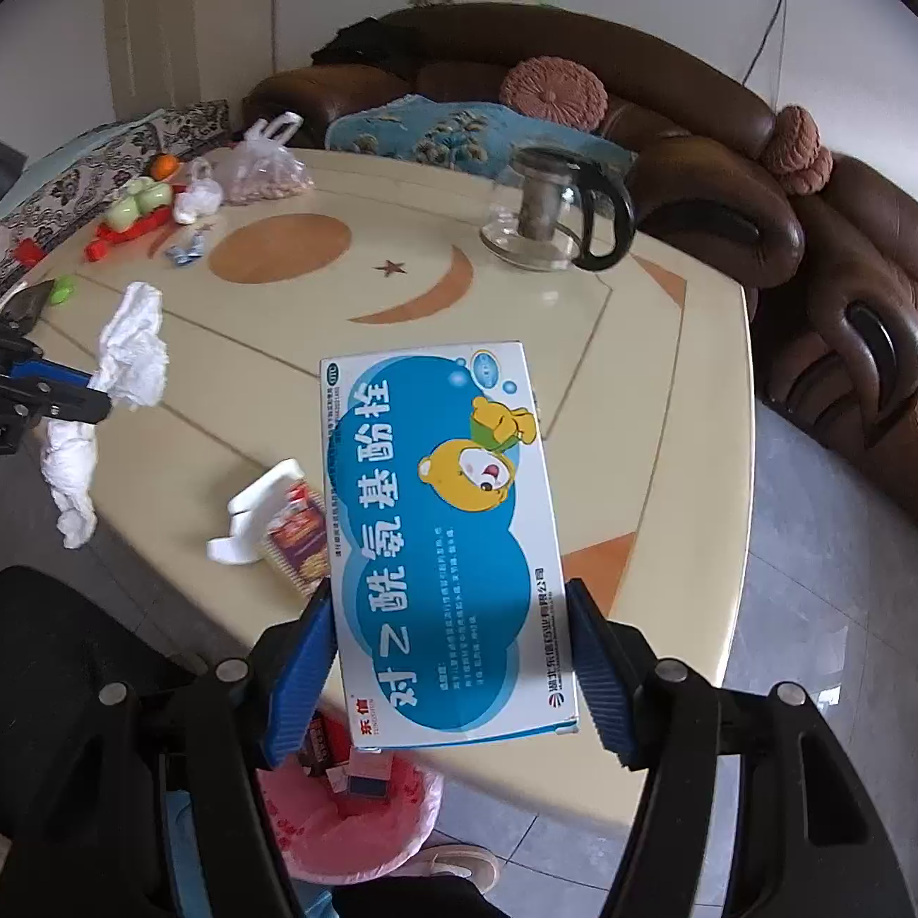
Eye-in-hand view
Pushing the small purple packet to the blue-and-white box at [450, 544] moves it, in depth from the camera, closer
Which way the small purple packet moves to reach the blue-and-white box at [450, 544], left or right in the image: right.
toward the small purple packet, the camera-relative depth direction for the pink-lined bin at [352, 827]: closer
